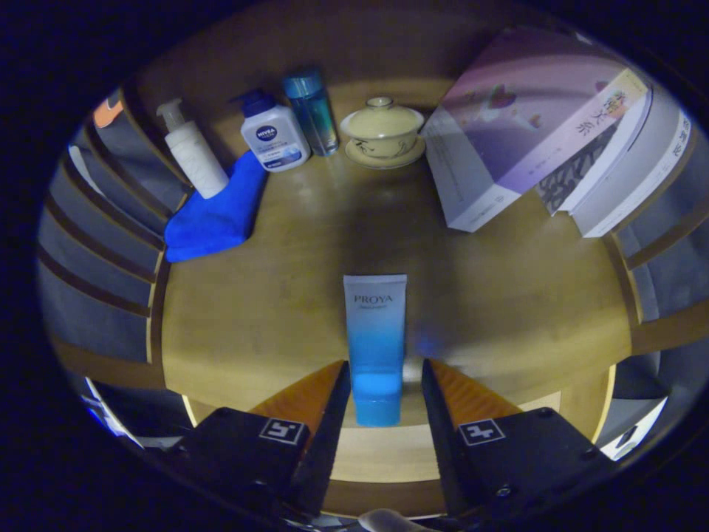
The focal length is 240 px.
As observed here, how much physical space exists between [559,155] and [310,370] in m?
0.243

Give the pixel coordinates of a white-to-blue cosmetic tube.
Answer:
(377,326)

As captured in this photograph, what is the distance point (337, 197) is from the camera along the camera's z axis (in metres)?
0.227

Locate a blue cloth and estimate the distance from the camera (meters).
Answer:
(216,213), 0.227 meters

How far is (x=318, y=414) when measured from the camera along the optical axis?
82 millimetres

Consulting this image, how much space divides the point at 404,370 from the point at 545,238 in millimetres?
183

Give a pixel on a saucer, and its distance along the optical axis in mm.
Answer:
(385, 162), 216 mm

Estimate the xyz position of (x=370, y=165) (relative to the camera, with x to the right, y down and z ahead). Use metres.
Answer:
(0.013, -0.118, 0.225)

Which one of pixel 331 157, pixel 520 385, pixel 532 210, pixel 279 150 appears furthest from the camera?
pixel 331 157

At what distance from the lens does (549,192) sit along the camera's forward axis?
167mm

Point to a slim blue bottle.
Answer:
(311,110)

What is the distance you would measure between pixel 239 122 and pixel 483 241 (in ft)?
1.019

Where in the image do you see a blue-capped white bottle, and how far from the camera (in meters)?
(273, 133), 0.197 meters

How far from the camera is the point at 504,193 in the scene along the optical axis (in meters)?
0.131

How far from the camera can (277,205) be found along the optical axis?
0.786 ft

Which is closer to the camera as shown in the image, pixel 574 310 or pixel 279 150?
pixel 574 310

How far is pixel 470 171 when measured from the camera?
0.149 metres

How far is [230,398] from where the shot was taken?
0.166 m

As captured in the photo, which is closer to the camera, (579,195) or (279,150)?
(579,195)

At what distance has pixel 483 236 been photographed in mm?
180

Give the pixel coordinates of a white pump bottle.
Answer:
(193, 151)

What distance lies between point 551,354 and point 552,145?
0.575 ft

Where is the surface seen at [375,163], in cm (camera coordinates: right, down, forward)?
(1.8, -11.9, 22.0)
